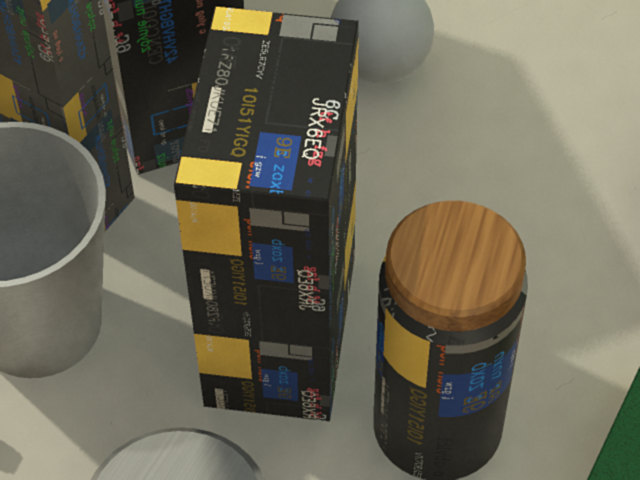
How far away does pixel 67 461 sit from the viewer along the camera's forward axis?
0.783 m

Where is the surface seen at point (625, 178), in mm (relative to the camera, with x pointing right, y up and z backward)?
(160, 32, -874)

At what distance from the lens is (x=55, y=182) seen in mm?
788

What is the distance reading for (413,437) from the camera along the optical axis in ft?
2.430

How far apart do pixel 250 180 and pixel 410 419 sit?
0.145m

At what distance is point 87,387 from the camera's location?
0.806 meters

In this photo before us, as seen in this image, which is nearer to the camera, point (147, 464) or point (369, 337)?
point (147, 464)

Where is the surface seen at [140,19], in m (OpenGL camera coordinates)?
(-0.084, 0.104, -0.783)

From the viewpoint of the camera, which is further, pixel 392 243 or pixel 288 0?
pixel 288 0

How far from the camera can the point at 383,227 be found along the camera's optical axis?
0.858 m

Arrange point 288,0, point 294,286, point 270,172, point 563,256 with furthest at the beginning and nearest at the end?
point 288,0
point 563,256
point 294,286
point 270,172

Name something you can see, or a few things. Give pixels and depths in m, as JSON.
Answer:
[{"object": "jar", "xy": [447, 338], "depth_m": 0.668}]

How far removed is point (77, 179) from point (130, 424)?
0.120 metres

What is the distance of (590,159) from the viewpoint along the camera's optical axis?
88.1 centimetres

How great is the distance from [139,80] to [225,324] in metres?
0.151

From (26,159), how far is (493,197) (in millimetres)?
245

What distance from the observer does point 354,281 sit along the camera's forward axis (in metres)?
0.839

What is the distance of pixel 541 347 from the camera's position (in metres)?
0.816
